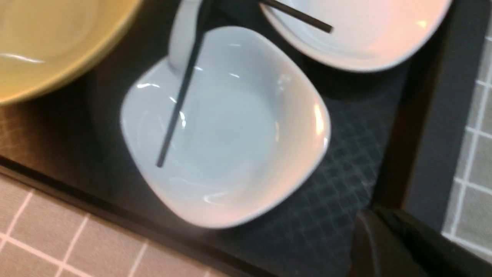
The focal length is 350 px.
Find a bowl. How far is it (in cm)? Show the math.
Pixel: (248, 147)
Opposite edges: (149, 186), (300, 70)
Span in the image = √((300 − 149)² + (186 − 70)²) = 190 px
Real span ≈ 12.9 cm
Distance = focal length × real span ÷ span in the image = 350 × 12.9 ÷ 190 = 23.8 cm
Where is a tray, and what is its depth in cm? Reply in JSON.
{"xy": [386, 166], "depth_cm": 25.3}
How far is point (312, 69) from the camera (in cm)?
27.9
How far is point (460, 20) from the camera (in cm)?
25.9
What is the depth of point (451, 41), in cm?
25.4
